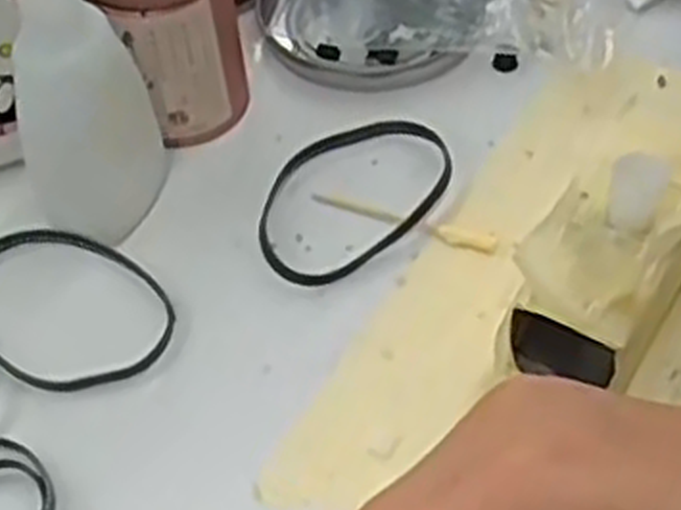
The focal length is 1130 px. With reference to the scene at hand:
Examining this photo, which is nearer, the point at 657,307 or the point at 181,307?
the point at 657,307

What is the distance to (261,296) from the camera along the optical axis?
324mm

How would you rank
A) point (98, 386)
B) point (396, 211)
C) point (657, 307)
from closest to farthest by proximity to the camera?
point (657, 307) → point (98, 386) → point (396, 211)

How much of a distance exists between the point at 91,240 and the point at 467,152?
0.12 metres

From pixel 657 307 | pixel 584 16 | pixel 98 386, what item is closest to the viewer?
pixel 657 307

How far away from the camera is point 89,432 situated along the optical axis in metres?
0.30

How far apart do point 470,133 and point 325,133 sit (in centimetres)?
4.7

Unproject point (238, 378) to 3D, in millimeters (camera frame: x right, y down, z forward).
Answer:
(-28, 34, 307)

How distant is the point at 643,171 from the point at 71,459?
6.48 inches

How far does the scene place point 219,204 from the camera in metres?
0.35

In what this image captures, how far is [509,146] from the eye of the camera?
36.0 centimetres

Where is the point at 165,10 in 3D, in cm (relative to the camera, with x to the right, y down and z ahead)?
(-5.0, -7.0, 33.0)

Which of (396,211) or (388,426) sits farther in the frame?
(396,211)

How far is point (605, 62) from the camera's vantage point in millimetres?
372

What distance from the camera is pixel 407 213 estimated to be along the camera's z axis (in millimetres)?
343

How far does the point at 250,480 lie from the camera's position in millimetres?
287

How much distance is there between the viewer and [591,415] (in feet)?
0.62

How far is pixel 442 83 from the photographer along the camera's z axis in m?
0.37

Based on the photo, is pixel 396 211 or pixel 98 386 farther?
pixel 396 211

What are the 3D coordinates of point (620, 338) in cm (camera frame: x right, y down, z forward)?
(6.7, 2.0, 27.0)

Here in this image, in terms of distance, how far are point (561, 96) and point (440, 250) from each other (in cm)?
7.2

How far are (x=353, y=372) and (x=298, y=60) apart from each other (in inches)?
5.08

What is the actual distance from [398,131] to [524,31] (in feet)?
0.18
